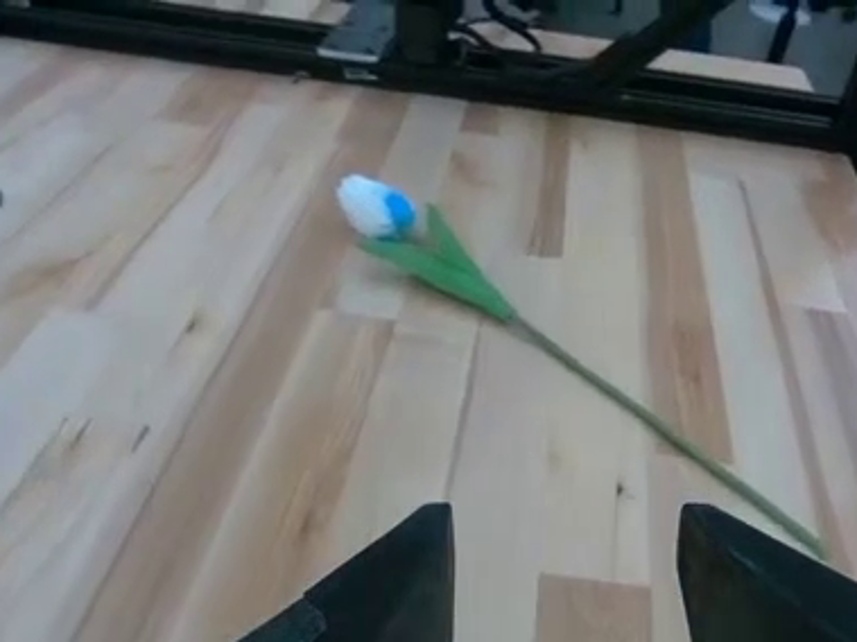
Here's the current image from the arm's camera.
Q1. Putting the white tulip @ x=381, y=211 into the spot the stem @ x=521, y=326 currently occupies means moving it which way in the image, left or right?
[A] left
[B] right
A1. B

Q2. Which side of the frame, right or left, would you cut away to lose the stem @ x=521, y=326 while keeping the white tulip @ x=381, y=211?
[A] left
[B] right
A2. B

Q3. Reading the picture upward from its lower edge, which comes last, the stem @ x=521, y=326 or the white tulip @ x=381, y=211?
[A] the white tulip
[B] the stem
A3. A

